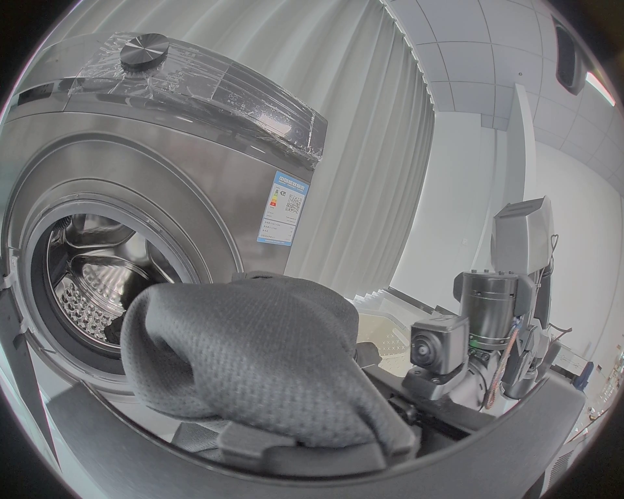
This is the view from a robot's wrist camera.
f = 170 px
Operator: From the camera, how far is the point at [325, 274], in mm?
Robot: Roughly 1108 millimetres
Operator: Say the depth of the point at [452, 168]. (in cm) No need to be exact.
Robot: Roughly 170 centimetres
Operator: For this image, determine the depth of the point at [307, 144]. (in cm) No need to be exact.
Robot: Roughly 23 centimetres
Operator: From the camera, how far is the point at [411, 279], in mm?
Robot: Roughly 2059 millimetres
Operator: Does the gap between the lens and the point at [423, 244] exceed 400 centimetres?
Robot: No
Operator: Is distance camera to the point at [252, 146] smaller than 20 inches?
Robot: Yes
